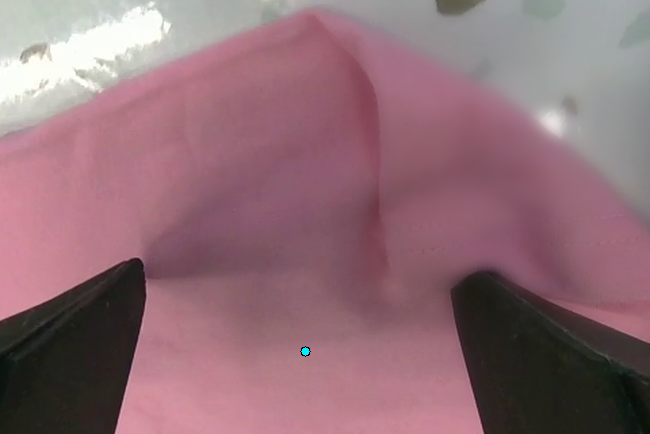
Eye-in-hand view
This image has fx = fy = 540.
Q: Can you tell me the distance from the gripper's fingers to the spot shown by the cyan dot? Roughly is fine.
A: around 3 cm
